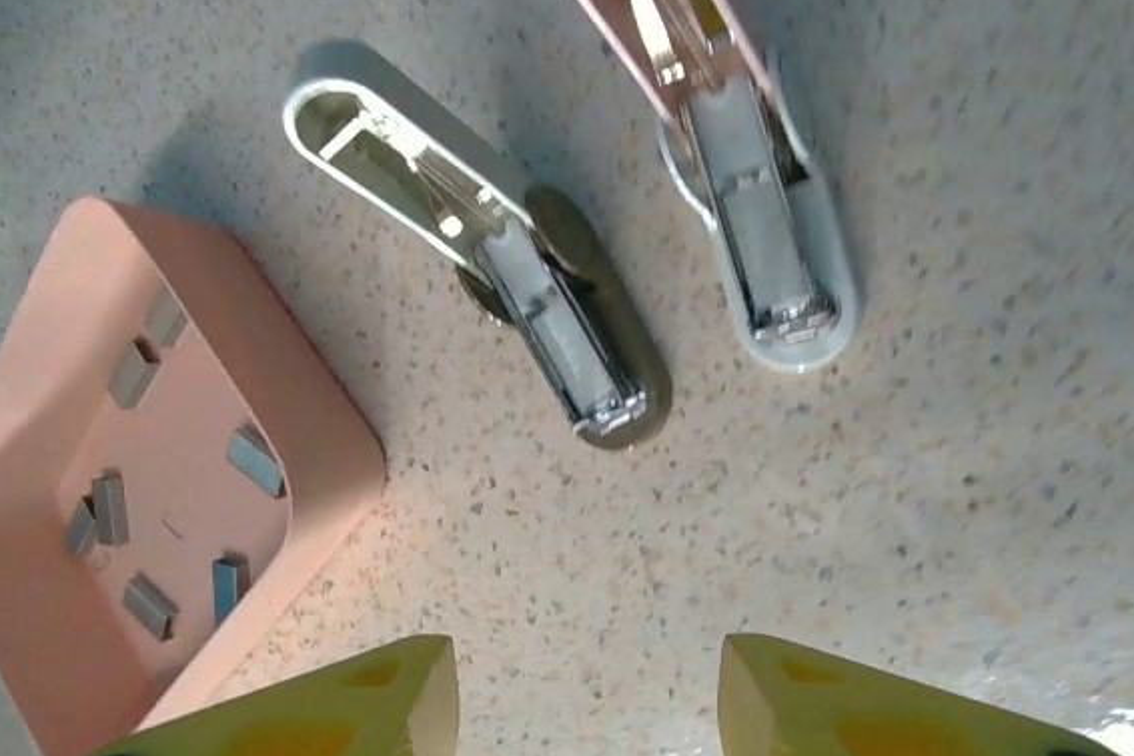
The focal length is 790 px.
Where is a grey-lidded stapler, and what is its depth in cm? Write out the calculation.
Pixel: (525, 253)
Edges: (310, 50), (666, 411)
Span in the image = √((666 − 310)² + (411 − 50)²) = 507 px
Actual span ≈ 11.0 cm
Distance from the camera = focal length × actual span / span in the image = 790 × 11.0 / 507 = 17.1 cm
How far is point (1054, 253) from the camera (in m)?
0.15
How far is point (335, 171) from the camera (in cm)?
16.4
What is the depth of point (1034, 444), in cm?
15.7
